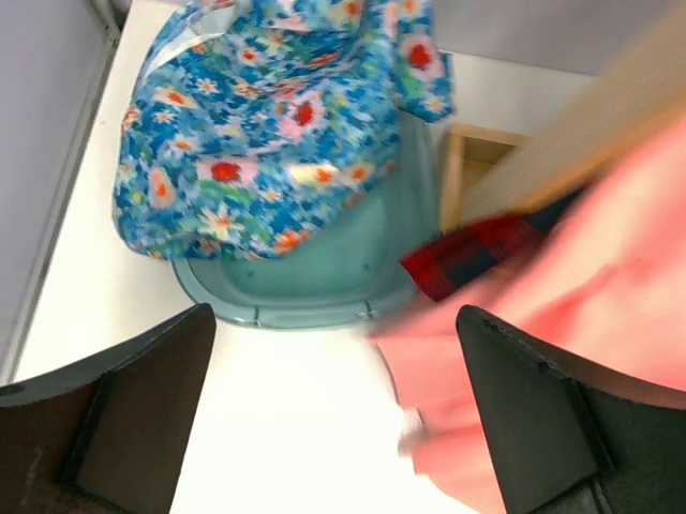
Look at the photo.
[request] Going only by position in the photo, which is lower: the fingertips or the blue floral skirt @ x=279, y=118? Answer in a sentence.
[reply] In the photo, the fingertips appear lower than the blue floral skirt @ x=279, y=118.
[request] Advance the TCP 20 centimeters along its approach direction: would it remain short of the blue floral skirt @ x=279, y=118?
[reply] Yes.
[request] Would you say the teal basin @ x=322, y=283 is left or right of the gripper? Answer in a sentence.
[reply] To center on the teal basin @ x=322, y=283, the arm must translate left.
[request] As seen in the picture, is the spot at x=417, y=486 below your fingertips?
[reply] Yes.
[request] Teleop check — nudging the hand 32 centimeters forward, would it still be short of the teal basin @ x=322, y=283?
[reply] No.
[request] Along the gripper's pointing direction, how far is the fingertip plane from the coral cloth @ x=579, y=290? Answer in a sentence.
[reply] The approach-axis offset between the TCP and the coral cloth @ x=579, y=290 is 11.0 centimeters.
